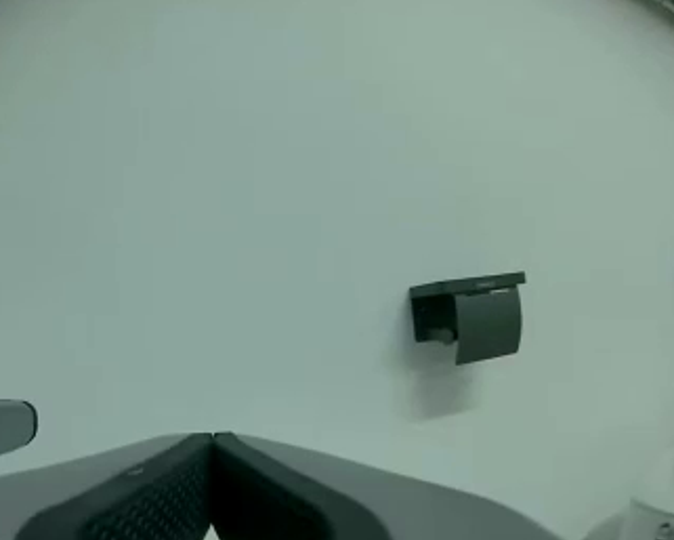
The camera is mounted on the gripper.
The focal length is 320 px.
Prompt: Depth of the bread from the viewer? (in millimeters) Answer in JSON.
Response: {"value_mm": null}

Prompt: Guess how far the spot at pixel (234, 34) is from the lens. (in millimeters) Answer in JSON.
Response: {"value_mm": 620}

